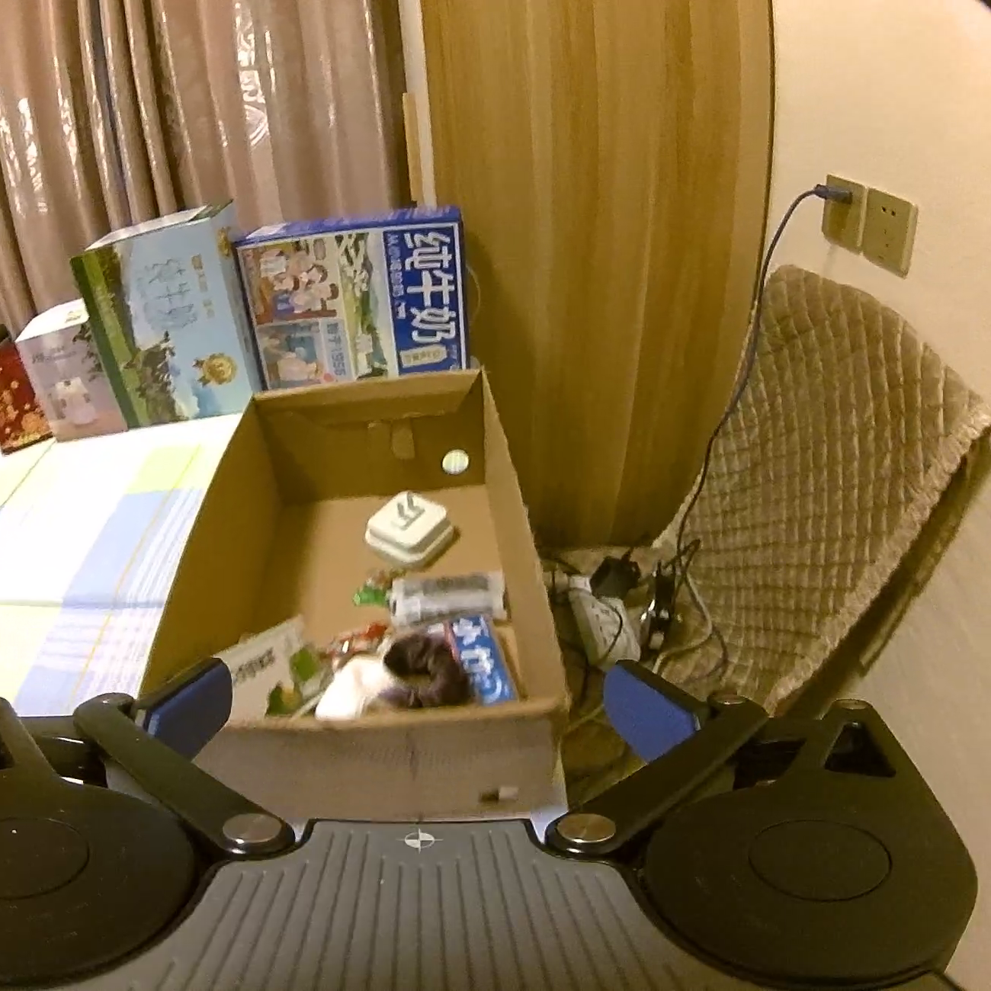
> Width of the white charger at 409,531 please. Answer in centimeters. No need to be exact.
It's about 7 cm across.
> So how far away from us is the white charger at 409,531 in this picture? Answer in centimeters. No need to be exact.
The white charger at 409,531 sits about 49 cm away.
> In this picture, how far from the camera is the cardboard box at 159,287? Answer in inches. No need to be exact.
The cardboard box at 159,287 sits about 24 in away.
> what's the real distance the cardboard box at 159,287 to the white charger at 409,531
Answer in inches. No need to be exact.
Around 18 in, point to point.
